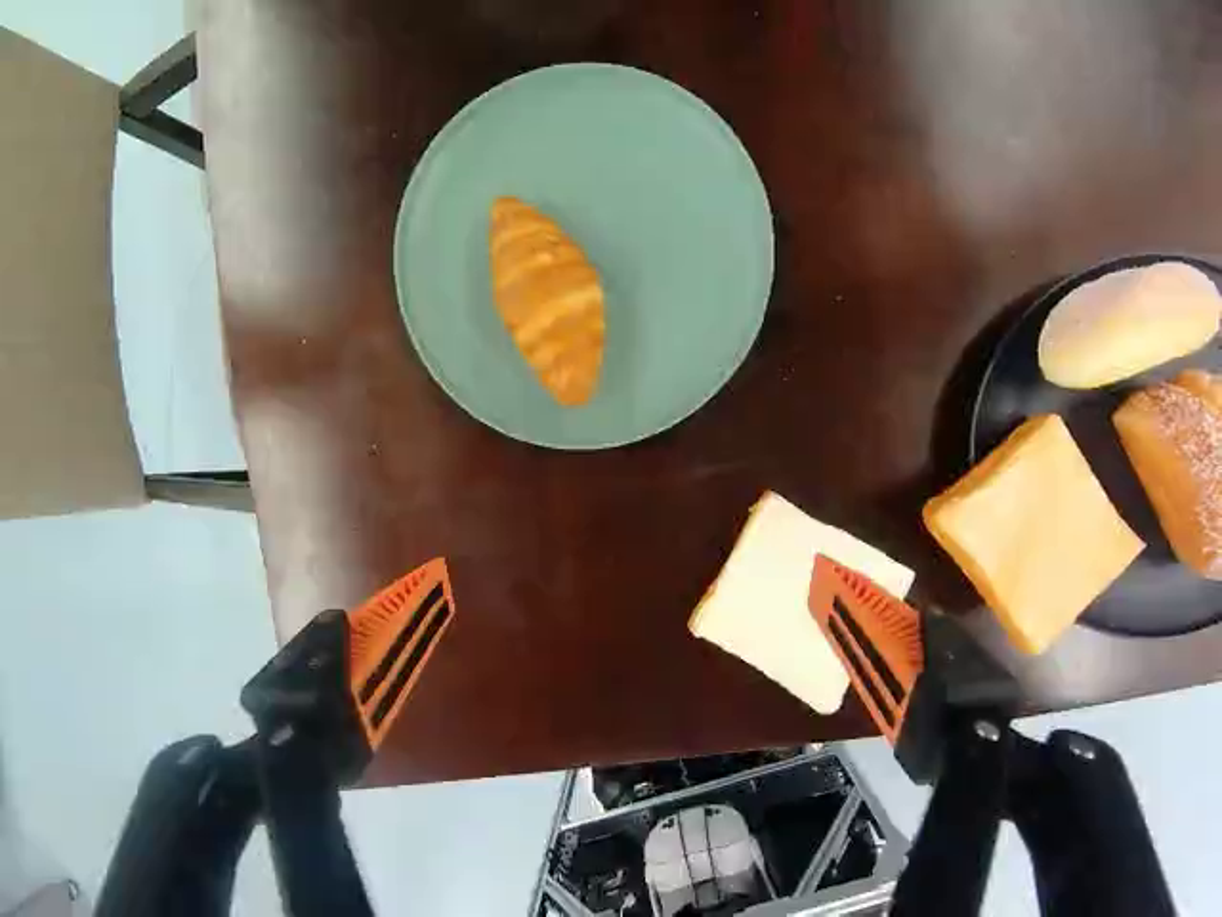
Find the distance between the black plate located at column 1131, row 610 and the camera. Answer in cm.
From where the picture was taken, the black plate located at column 1131, row 610 is about 29.8 centimeters away.

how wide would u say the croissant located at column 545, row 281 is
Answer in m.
The span of the croissant located at column 545, row 281 from edge to edge is 0.064 meters.

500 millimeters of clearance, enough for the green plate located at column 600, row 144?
Yes

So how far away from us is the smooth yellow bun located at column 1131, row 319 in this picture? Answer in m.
The smooth yellow bun located at column 1131, row 319 is at a depth of 0.245 meters.

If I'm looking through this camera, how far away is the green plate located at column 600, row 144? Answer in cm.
The green plate located at column 600, row 144 sits 30.3 centimeters from the camera.

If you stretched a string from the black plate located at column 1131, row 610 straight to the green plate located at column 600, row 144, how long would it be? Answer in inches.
distance from the black plate located at column 1131, row 610 to the green plate located at column 600, row 144 is roughly 18.9 inches

